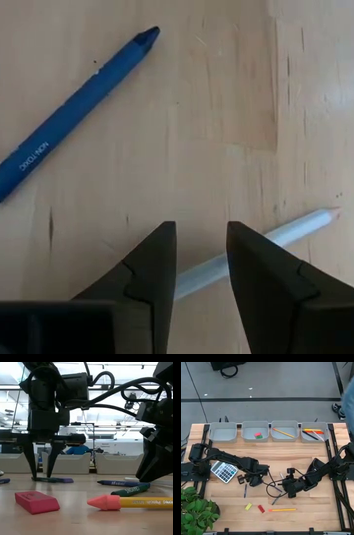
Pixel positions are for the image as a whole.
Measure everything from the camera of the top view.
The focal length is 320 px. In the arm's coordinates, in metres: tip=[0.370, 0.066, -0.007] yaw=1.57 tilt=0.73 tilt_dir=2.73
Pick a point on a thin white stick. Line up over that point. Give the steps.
Thin white stick: pixel (286, 231)
Going straight down, the gripper lands at: (198, 235)
Gap right in the image ~ 0.038 m
Gap up in the image ~ 0.003 m
Image right, in the arm's axes = (cos(yaw), sin(yaw)) = (cos(1.57), sin(1.57)) = (0.001, 1.000)
Image up, in the arm's axes = (-sin(yaw), cos(yaw)) = (-1.000, 0.001)
Move = gap right * image right + gap up * image up = 0.038 * (0.001, 1.000) + 0.003 * (-1.000, 0.001) = (-0.003, 0.038) m
Target = tip + move = (0.370, 0.066) + (-0.003, 0.038) = (0.367, 0.104) m
Distance to move = sqrt((-0.003)**2 + 0.038**2) = 0.038 m
Lined up before moving (within 0.02 m)? 0.038 >= 0.02, so no
